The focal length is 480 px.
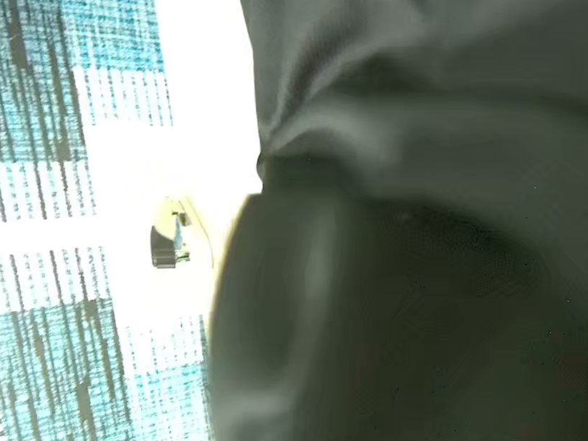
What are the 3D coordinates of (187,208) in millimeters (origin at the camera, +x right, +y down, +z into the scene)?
(-127, -10, 684)

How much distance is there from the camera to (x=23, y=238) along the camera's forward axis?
71.9 cm

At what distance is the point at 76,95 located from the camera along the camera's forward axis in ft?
2.44

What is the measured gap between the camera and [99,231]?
745 mm

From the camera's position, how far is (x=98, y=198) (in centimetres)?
74.5

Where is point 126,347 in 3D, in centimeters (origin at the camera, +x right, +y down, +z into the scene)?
(-22.6, 17.3, 75.0)

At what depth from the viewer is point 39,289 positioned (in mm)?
722

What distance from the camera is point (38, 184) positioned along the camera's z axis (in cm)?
72.6

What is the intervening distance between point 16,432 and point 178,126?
0.43 metres

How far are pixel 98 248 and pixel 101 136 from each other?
14.0cm

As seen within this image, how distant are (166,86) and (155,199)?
15.0 cm

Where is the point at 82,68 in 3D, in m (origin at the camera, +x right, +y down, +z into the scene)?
(-0.257, -0.176, 0.745)

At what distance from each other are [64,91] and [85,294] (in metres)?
0.25

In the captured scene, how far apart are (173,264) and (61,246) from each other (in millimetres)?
209

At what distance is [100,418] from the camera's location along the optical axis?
736mm

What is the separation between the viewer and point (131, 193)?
758mm

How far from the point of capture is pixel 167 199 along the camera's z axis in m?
0.70

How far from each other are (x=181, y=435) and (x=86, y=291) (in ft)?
0.78
